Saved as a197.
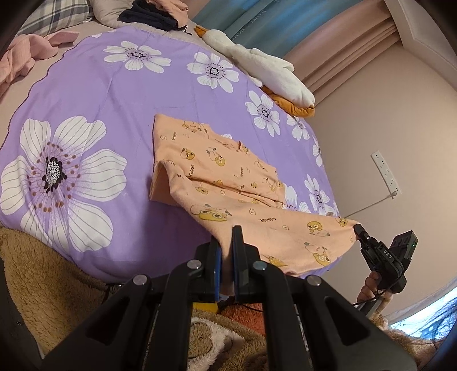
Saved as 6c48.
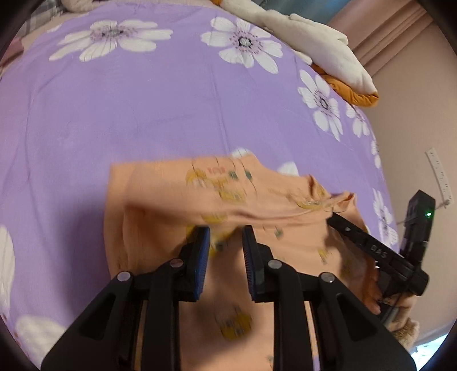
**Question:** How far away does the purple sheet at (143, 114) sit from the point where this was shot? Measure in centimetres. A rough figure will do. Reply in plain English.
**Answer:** 15 centimeters from the camera.

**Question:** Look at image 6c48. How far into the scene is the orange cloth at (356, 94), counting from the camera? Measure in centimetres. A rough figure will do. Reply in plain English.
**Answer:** Maybe 50 centimeters.

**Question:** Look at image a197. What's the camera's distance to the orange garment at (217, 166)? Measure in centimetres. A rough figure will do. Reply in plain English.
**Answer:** Somewhere near 36 centimeters.

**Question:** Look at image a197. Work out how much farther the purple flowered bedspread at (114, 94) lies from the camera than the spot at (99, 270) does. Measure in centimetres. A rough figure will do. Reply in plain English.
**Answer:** Around 12 centimeters, I think.

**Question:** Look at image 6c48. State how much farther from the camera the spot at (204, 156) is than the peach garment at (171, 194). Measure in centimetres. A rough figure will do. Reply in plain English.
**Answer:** The spot at (204, 156) sits 4 centimeters further back.

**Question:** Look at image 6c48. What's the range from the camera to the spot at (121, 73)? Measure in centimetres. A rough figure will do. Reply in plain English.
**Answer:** About 16 centimeters.

